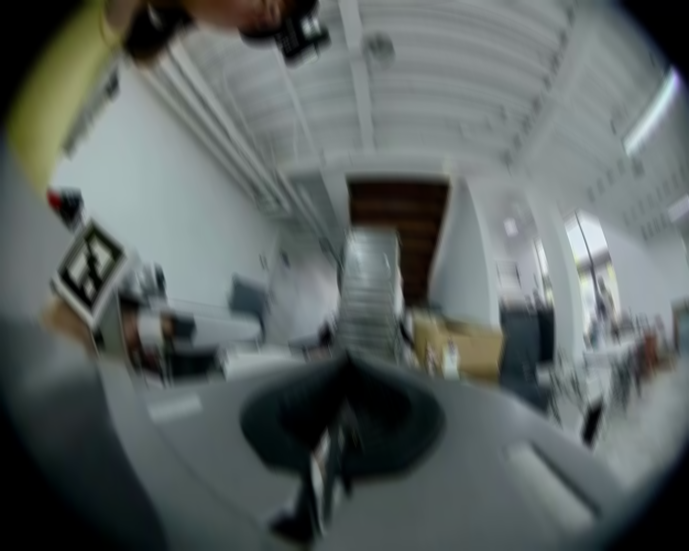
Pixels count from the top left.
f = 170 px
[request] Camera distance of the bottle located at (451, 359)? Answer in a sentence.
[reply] I'd estimate 0.81 m.
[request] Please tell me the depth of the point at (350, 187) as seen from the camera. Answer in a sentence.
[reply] It's roughly 1.91 m from the lens.
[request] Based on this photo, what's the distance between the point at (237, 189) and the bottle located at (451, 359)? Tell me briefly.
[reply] 2.78 m
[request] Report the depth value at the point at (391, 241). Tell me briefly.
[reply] About 1.44 m from the camera.
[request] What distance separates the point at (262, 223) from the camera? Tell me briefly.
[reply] About 2.37 m.
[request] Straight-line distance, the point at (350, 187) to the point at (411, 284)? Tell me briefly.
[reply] About 1.86 m apart.
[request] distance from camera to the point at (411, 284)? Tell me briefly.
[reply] About 2.77 m from the camera.
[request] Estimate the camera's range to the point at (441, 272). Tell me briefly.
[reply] 2.22 m.
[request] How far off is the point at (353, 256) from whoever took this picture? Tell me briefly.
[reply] Maybe 1.46 m.
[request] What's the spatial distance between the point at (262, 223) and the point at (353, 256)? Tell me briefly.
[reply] Somewhere around 1.75 m.
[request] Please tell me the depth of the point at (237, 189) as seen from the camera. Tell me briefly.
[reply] Roughly 1.82 m.
